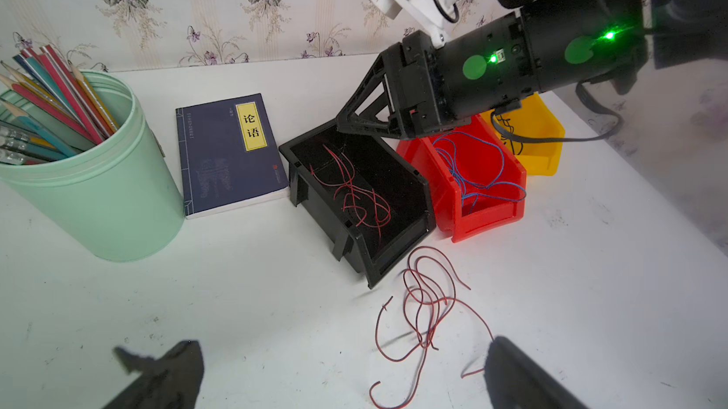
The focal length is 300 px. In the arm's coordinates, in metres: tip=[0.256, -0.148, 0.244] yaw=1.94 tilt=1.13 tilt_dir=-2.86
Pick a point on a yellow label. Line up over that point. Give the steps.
Yellow label: at (248, 114)
Going straight down, the gripper lands at: (301, 401)
Gap right in the image ≈ -0.111 m
Gap up in the image ≈ 0.345 m
Image right, in the arm's axes = (cos(yaw), sin(yaw)) = (cos(1.94), sin(1.94)) = (-0.361, 0.933)
Image up, in the arm's axes = (-sin(yaw), cos(yaw)) = (-0.933, -0.361)
Move = gap right × image right + gap up × image up = -0.111 × (-0.361, 0.933) + 0.345 × (-0.933, -0.361) = (-0.282, -0.228) m
Target = tip + move = (0.256, -0.148) + (-0.282, -0.228) = (-0.026, -0.376) m
Distance to move = √((-0.282)² + (-0.228)²) = 0.363 m
Lined up already (within 0.02 m)? 0.363 ≥ 0.02, so no
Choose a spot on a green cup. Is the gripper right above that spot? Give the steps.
Green cup: at (108, 193)
Going straight down, the gripper lands at: (301, 401)
Gap right in the image ≈ -0.177 m
Gap up in the image ≈ 0.127 m
Image right, in the arm's axes = (cos(yaw), sin(yaw)) = (cos(1.94), sin(1.94)) = (-0.361, 0.933)
Image up, in the arm's axes = (-sin(yaw), cos(yaw)) = (-0.933, -0.361)
Move = gap right × image right + gap up × image up = -0.177 × (-0.361, 0.933) + 0.127 × (-0.933, -0.361) = (-0.055, -0.211) m
Target = tip + move = (0.256, -0.148) + (-0.055, -0.211) = (0.201, -0.359) m
Distance to move = √((-0.055)² + (-0.211)²) = 0.218 m
Lined up (within 0.02 m)? 0.218 ≥ 0.02, so no
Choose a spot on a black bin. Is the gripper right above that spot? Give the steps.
Black bin: at (386, 172)
Going straight down, the gripper lands at: (301, 401)
Gap right in the image ≈ 0.090 m
Gap up in the image ≈ 0.233 m
Image right, in the arm's axes = (cos(yaw), sin(yaw)) = (cos(1.94), sin(1.94)) = (-0.361, 0.933)
Image up, in the arm's axes = (-sin(yaw), cos(yaw)) = (-0.933, -0.361)
Move = gap right × image right + gap up × image up = 0.090 × (-0.361, 0.933) + 0.233 × (-0.933, -0.361) = (-0.250, 0.000) m
Target = tip + move = (0.256, -0.148) + (-0.250, 0.000) = (0.006, -0.148) m
Distance to move = √((-0.250)² + 0.000²) = 0.250 m
Lined up (within 0.02 m)? 0.250 ≥ 0.02, so no
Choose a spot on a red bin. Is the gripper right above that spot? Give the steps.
Red bin: at (465, 218)
Going straight down, the gripper lands at: (301, 401)
Gap right in the image ≈ 0.188 m
Gap up in the image ≈ 0.176 m
Image right, in the arm's axes = (cos(yaw), sin(yaw)) = (cos(1.94), sin(1.94)) = (-0.361, 0.933)
Image up, in the arm's axes = (-sin(yaw), cos(yaw)) = (-0.933, -0.361)
Move = gap right × image right + gap up × image up = 0.188 × (-0.361, 0.933) + 0.176 × (-0.933, -0.361) = (-0.232, 0.112) m
Target = tip + move = (0.256, -0.148) + (-0.232, 0.112) = (0.024, -0.036) m
Distance to move = √((-0.232)² + 0.112²) = 0.258 m
Lined up (within 0.02 m)? 0.258 ≥ 0.02, so no
